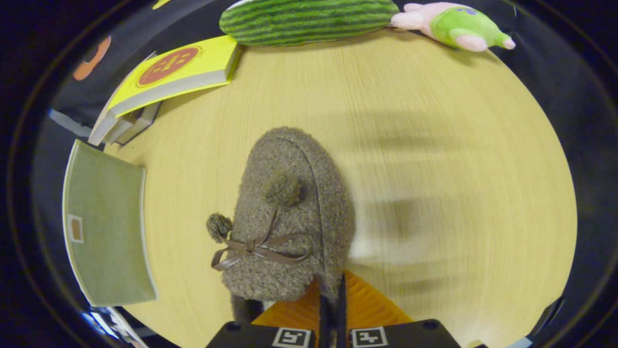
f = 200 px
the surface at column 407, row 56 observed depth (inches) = 9
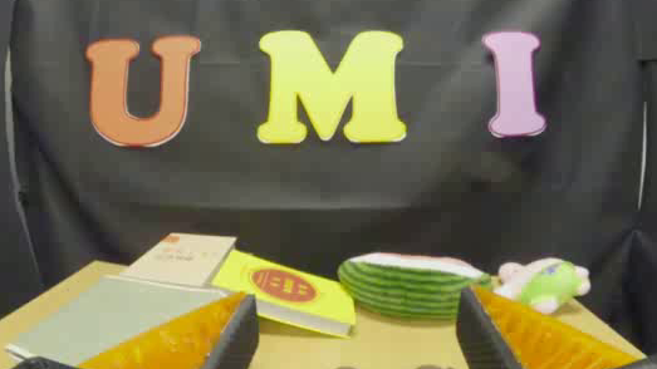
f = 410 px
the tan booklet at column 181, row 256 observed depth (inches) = 32
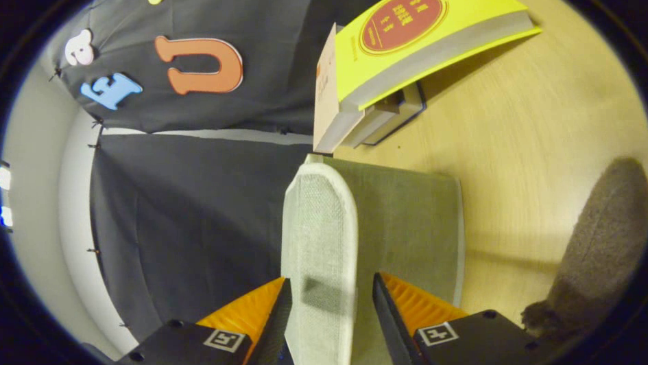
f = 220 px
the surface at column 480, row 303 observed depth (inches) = 6
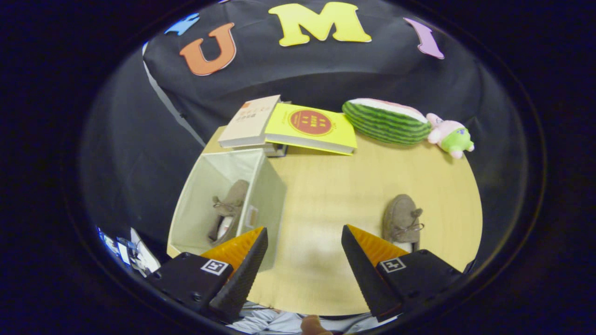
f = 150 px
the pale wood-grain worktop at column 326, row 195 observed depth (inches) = 15
